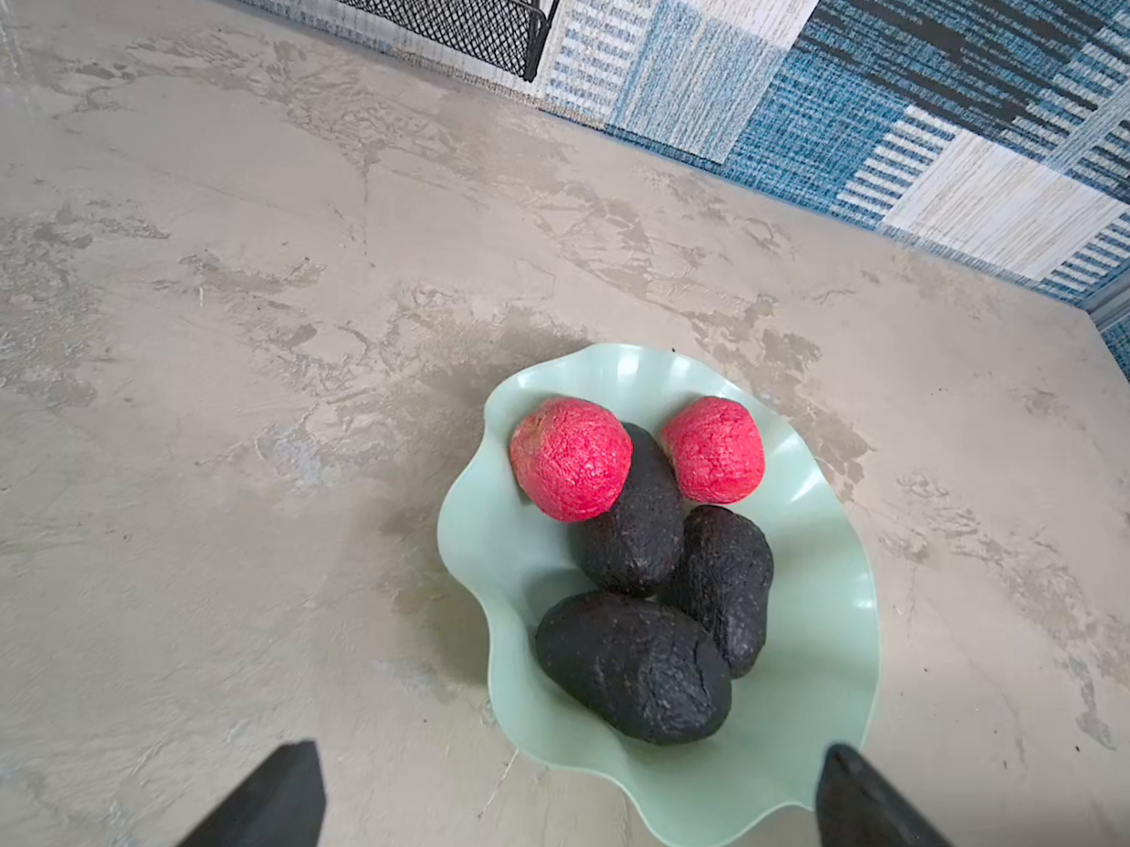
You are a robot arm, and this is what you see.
**Question:** Which has the narrower real-world width, the red fruit at pixel x=571, y=448 or the mint-green fruit bowl at pixel x=704, y=789?
**Answer:** the red fruit

**Question:** Express, in the camera's frame, the shift needed to bring the mint-green fruit bowl at pixel x=704, y=789 to the location of the table avocado at pixel x=626, y=543: left/right, up/down, forward/back.
**Answer:** 2.9 cm to the left, 8.9 cm up, 4.3 cm forward

**Question:** To place the mint-green fruit bowl at pixel x=704, y=789 at the red fruit at pixel x=571, y=448, would a person move it down or up in the picture?
**Answer:** up

**Question:** Toward the red fruit at pixel x=571, y=448 in the image: is the dark bumpy avocado at pixel x=620, y=649 moved up or down?
**Answer:** up

